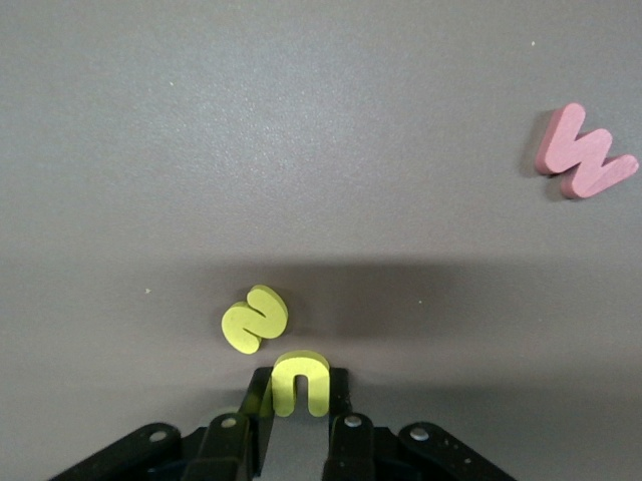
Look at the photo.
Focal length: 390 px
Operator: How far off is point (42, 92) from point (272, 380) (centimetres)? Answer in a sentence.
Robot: Taking depth into account, point (272, 380) and point (42, 92) are 13.9 cm apart.
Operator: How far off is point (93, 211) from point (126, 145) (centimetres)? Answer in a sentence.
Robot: Taking depth into account, point (126, 145) and point (93, 211) are 2.9 cm apart.
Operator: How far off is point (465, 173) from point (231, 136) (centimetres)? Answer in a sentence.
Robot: Taking depth into account, point (231, 136) and point (465, 173) are 9.0 cm apart.
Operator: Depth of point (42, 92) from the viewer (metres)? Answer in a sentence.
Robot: Point (42, 92) is at a depth of 0.144 m.
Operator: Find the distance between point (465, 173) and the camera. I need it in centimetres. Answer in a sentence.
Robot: Point (465, 173) lies at roughly 14.7 cm from the camera.
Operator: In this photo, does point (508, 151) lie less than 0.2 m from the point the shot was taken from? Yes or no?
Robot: Yes
